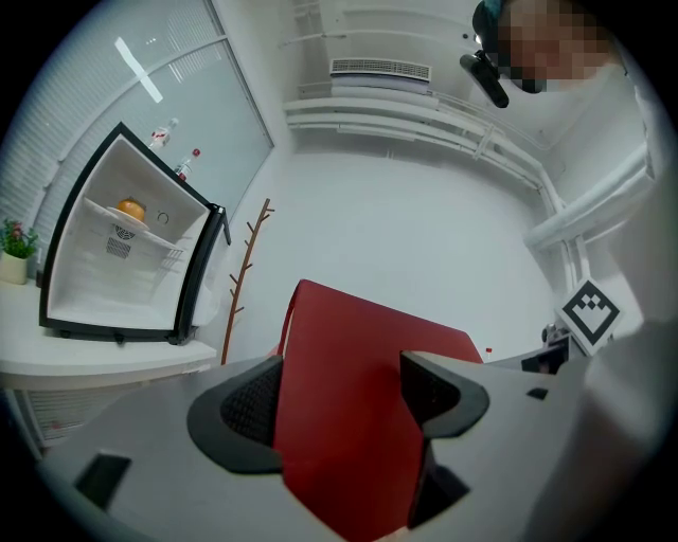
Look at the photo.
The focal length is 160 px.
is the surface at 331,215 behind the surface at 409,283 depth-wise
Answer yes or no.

Yes

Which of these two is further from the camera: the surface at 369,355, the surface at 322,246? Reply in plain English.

It would be the surface at 322,246.

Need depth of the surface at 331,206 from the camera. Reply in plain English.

It's about 1.333 metres away.

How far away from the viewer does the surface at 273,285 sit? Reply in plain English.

1.193 metres from the camera.

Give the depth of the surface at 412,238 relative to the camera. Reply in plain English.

Roughly 1.179 metres from the viewpoint.

